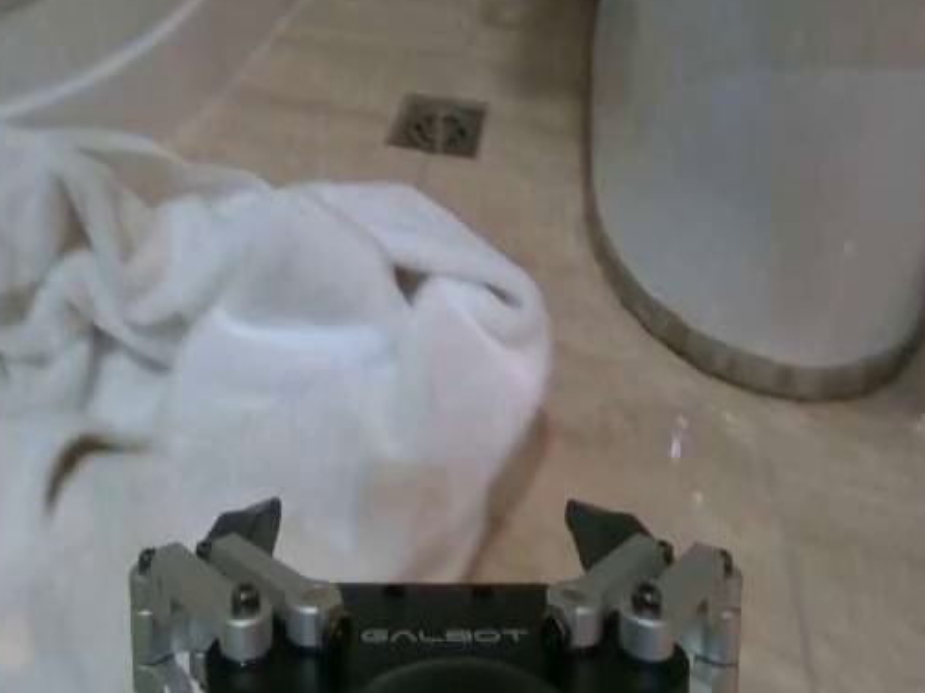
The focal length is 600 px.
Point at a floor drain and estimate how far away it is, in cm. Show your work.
Position in the image: (438, 122)
Endpoints: (395, 119), (482, 131)
Size in pixels = sqrt((482 - 395)**2 + (131 - 119)**2) = 88 px
Actual size ~ 10.4 cm
Distance = focal length * actual size / size in pixels = 600 * 10.4 / 88 = 70.9 cm
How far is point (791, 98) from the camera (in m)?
0.36
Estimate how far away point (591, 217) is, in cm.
59.1
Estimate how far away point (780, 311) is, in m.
0.43
